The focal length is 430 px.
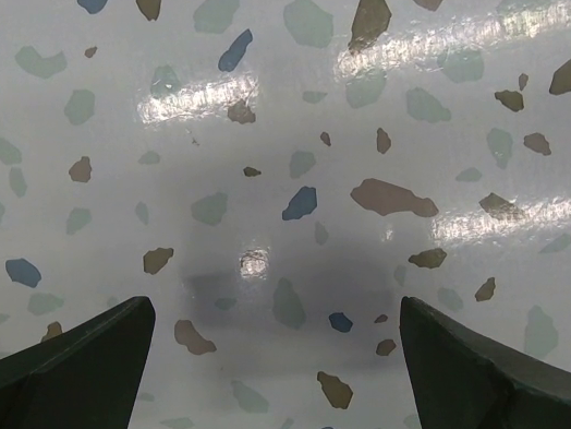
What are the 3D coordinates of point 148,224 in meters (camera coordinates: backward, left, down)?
(-0.167, 0.053, 0.004)

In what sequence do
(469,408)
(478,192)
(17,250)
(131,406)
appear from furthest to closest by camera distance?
(17,250) > (478,192) > (131,406) > (469,408)

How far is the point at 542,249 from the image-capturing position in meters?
0.149

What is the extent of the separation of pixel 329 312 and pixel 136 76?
11.3cm

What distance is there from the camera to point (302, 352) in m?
0.169

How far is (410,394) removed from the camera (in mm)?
167

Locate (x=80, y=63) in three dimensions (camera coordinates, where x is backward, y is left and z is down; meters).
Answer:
(-0.158, 0.074, -0.054)

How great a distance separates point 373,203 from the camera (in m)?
0.154

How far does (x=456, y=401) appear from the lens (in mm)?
95

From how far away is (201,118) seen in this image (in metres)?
0.156

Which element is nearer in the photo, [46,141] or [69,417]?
[69,417]

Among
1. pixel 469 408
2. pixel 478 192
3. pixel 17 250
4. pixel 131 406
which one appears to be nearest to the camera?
pixel 469 408

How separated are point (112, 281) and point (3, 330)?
0.059 metres

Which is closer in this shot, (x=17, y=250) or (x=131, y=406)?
(x=131, y=406)

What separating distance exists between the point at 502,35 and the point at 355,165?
0.063m

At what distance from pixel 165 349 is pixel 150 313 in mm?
38

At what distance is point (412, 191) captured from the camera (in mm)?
151

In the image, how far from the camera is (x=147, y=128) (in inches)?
6.27

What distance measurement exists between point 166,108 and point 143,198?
0.035 metres

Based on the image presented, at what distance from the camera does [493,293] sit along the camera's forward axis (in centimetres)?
15.5

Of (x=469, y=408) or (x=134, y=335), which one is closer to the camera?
(x=469, y=408)

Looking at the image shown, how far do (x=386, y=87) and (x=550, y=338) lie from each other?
0.113 meters

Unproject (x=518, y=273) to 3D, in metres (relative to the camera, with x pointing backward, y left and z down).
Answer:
(-0.152, -0.086, 0.022)
